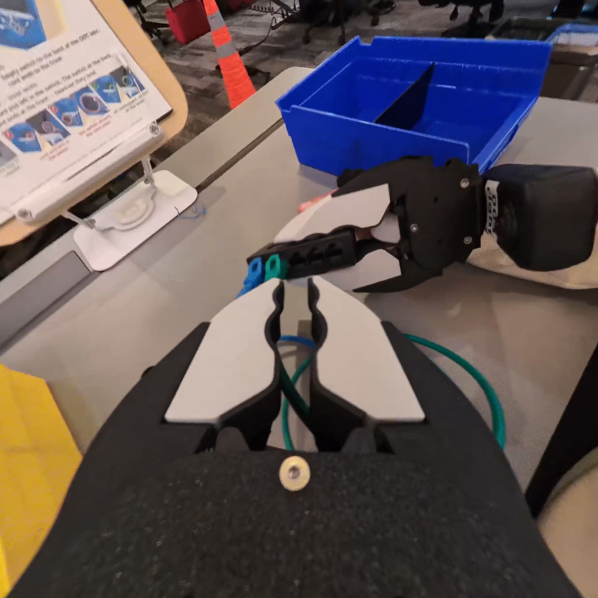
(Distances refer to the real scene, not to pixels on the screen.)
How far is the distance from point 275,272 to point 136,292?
12.47 inches

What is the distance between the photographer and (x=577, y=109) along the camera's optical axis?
1.236 feet

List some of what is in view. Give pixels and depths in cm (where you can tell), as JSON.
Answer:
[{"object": "small black network switch", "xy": [318, 255], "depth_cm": 18.6}, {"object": "blue ethernet cord", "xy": [296, 339]}, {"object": "rigid blue plastic bin", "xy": [372, 142], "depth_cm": 31.9}, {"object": "green ethernet cord", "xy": [480, 378]}, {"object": "glossy yellow bin", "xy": [29, 469], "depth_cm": 21.7}, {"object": "blue plug", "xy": [255, 268], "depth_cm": 18.9}]

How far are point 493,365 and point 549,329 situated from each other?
0.223ft

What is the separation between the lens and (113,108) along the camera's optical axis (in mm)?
329

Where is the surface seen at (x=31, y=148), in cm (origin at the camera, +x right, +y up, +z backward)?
(-32.0, 18.0, -30.0)

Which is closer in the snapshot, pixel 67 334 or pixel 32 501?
pixel 32 501

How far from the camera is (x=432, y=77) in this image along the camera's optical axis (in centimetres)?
38.9

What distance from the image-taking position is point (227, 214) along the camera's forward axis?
43.2 cm

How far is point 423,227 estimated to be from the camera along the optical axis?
185 millimetres

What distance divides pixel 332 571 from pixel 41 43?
0.514 meters

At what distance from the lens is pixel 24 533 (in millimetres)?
176

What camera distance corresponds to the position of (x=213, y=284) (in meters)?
0.365

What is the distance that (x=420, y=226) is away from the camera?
18.4 cm

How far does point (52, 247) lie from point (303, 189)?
506 mm

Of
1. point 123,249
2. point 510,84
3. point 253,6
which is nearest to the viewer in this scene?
point 510,84

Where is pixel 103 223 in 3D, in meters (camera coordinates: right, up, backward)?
(-0.379, 0.147, -0.486)

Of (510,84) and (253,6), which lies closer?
(510,84)
